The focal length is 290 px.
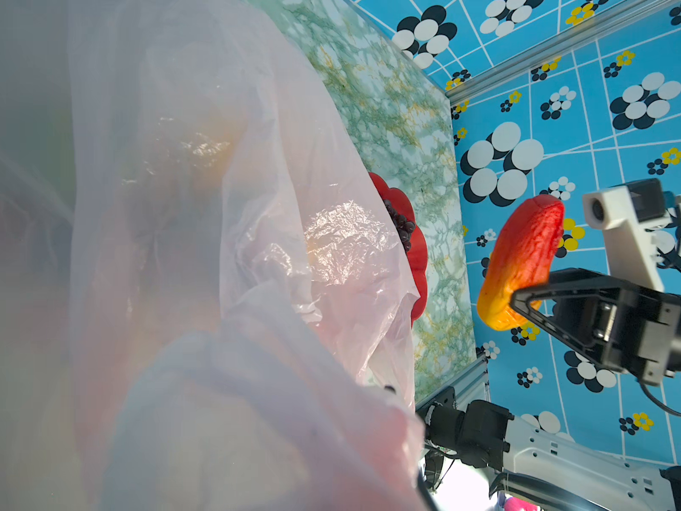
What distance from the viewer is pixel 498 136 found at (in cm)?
77.1

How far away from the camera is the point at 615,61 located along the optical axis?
1.888ft

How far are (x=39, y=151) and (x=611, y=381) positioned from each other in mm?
968

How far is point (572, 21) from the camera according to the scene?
591 millimetres

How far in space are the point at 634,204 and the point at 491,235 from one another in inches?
24.37

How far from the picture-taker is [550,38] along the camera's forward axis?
640mm

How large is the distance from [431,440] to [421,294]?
0.870 feet

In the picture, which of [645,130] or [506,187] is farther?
[506,187]

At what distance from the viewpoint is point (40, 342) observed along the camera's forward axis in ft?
0.748

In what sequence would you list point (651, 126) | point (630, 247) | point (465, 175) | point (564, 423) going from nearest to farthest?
point (630, 247)
point (651, 126)
point (564, 423)
point (465, 175)

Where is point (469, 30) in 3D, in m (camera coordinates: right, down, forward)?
(0.306, -0.498, 0.624)

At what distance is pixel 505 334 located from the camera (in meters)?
0.764

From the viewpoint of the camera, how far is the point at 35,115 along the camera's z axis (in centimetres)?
22.4

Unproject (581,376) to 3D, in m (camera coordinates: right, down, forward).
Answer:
(0.580, 0.273, 0.639)

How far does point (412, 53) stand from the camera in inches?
27.27

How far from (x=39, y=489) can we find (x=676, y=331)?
47.7 cm

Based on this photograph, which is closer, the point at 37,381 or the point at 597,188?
the point at 37,381

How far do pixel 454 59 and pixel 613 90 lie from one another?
1.239ft

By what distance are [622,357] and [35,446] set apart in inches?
17.08

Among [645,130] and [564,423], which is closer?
[645,130]

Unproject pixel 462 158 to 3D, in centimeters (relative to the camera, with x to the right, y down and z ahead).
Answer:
(38.7, -28.6, 85.2)

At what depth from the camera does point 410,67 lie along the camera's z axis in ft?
2.202

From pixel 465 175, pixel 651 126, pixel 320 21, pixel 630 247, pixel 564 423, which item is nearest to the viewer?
pixel 630 247
